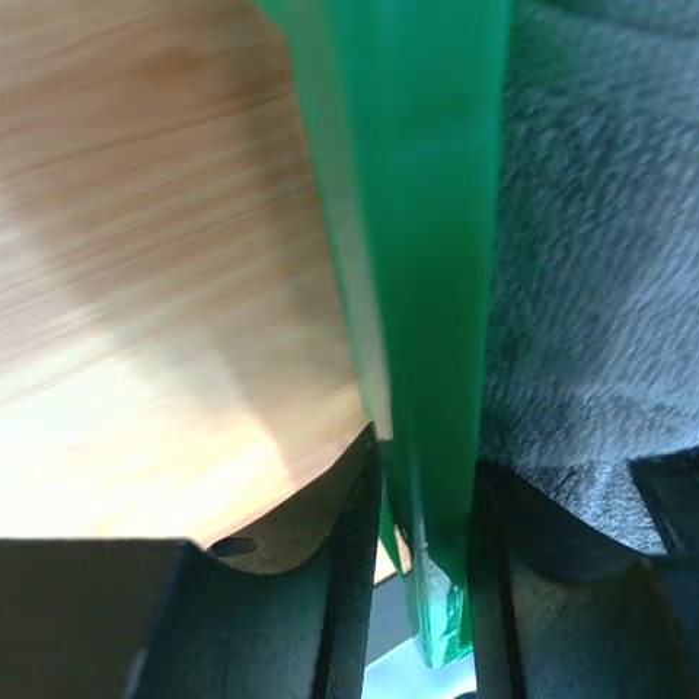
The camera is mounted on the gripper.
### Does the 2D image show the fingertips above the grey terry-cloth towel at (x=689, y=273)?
no

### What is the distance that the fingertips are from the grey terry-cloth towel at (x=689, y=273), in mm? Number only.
77

